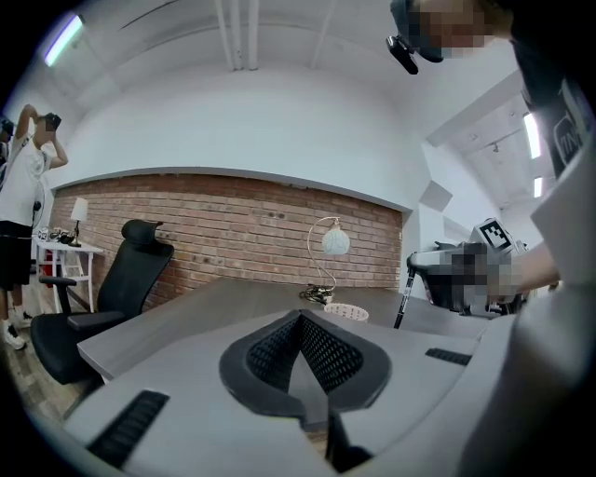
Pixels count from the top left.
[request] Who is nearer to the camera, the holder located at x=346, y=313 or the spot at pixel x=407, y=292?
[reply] the spot at pixel x=407, y=292
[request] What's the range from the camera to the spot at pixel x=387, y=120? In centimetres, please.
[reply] 110.8 cm
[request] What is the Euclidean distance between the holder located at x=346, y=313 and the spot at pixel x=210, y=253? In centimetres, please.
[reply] 88.3 cm
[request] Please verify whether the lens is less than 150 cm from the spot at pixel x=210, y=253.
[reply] yes
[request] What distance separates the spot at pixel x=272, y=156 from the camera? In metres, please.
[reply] 0.838 m
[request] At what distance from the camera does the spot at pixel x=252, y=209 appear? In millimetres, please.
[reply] 915 mm
